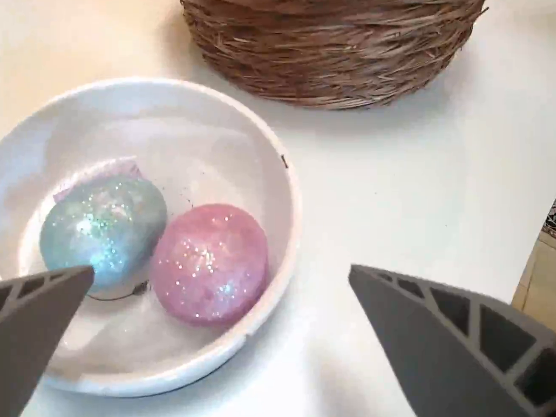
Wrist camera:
Splitting the image with a vertical line between the pink glitter egg at pixel <207, 270> and the blue glitter egg at pixel <105, 226>, is the pink glitter egg at pixel <207, 270> in the left or right part?
[1] left [2] right
2
Reading the objects left to right like words in a sentence, does the pink glitter egg at pixel <207, 270> come before or after the blue glitter egg at pixel <105, 226>?
[1] after [2] before
1
